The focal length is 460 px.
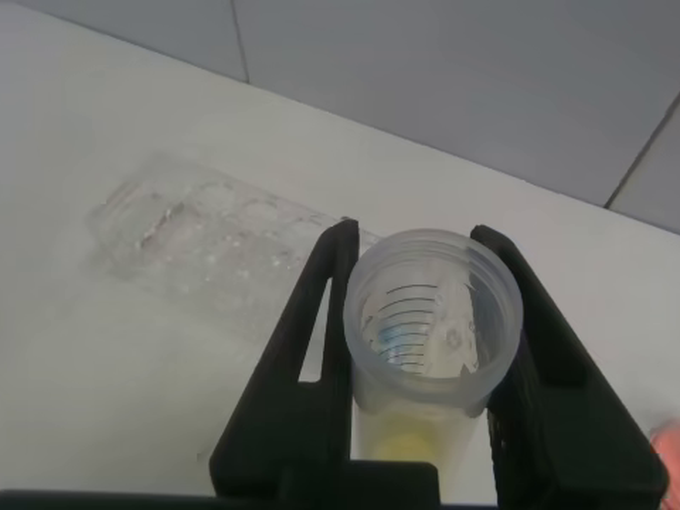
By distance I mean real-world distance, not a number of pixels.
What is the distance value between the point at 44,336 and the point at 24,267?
7.2cm

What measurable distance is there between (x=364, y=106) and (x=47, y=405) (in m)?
0.364

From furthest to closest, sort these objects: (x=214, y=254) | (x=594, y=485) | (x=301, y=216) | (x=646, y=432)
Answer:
1. (x=301, y=216)
2. (x=214, y=254)
3. (x=646, y=432)
4. (x=594, y=485)

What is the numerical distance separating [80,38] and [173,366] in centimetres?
46.0

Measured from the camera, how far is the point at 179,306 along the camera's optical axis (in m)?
0.361

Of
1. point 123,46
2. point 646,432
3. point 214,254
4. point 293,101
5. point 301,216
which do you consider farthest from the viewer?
point 123,46

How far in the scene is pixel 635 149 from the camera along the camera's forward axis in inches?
14.04

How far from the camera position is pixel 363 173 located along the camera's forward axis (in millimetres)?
444

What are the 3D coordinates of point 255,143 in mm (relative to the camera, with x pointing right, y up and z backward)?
(-83, 111, -466)

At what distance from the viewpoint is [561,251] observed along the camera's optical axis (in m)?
0.386

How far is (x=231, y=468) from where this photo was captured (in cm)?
6.5

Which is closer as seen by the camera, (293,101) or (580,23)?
(580,23)

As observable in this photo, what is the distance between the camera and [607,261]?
379 mm

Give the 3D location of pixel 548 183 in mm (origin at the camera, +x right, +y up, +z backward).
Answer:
(199, 68, -424)

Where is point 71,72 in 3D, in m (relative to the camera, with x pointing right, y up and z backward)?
(-0.299, 0.204, -0.538)

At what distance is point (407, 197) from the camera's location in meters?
0.424

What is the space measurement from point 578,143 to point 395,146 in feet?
0.560

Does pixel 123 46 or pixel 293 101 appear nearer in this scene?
pixel 293 101

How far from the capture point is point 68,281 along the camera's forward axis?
0.378 metres

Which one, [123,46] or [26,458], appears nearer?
[26,458]

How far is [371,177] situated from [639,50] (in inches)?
9.21

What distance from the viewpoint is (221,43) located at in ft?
1.622

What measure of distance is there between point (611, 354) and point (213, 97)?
45.8 cm
